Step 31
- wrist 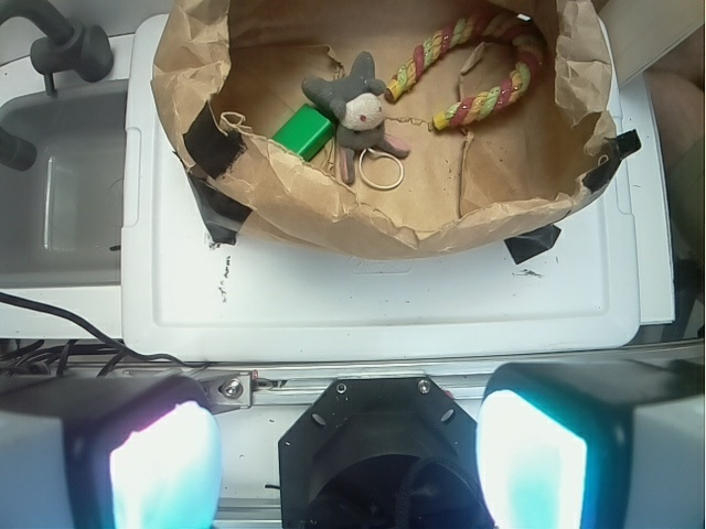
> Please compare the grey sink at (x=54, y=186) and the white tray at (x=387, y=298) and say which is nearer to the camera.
The white tray.
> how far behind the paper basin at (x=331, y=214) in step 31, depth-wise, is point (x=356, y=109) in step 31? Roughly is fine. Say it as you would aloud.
Nine centimetres.
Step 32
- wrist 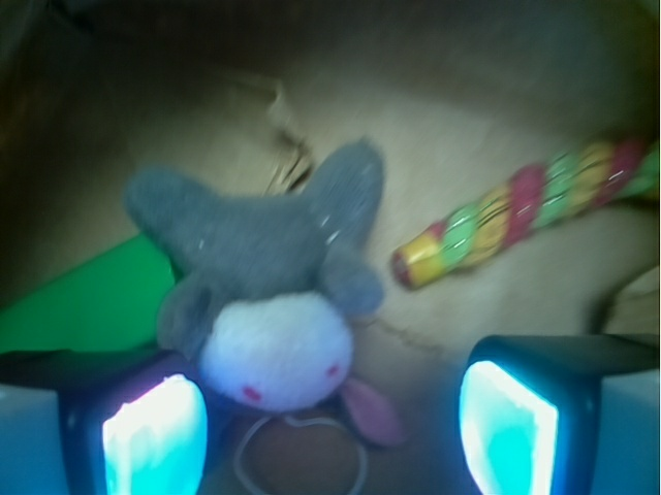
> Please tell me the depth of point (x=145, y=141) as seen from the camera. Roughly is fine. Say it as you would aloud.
Eleven centimetres.
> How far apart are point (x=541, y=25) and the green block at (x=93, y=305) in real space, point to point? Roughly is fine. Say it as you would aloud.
Fourteen centimetres.
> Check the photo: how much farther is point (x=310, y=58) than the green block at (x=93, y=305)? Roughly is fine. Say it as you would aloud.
Two centimetres.
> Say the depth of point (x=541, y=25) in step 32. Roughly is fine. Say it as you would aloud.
Eight centimetres.
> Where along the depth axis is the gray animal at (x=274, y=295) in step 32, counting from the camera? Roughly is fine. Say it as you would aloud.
Seven centimetres.
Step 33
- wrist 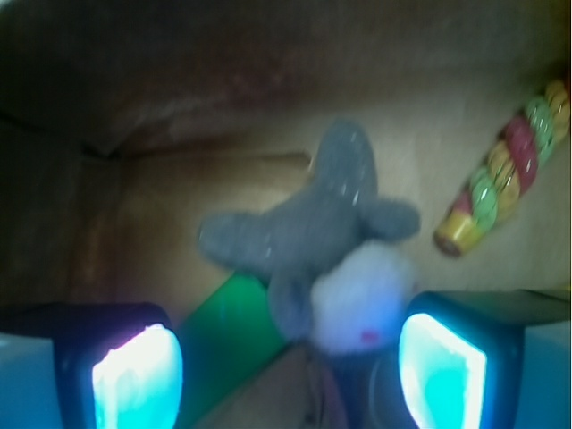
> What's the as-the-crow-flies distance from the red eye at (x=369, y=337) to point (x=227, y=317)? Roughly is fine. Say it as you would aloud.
Five centimetres.
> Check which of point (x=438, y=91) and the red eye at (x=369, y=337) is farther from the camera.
Point (x=438, y=91).
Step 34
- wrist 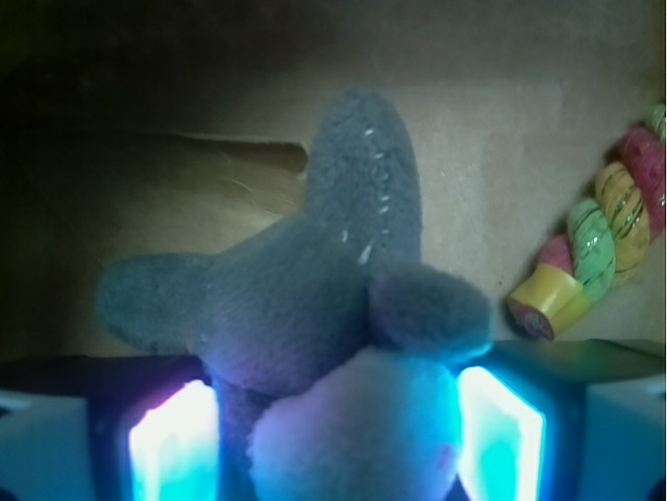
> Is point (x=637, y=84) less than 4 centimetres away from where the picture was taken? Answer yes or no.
No.
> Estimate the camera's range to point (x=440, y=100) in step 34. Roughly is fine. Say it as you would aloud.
Eight centimetres.
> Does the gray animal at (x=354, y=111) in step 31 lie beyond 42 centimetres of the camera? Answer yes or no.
No.
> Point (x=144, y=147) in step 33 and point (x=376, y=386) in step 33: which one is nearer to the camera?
Point (x=376, y=386) in step 33.
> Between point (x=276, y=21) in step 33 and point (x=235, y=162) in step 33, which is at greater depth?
Point (x=235, y=162) in step 33.
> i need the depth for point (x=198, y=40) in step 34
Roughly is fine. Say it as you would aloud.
Seven centimetres.
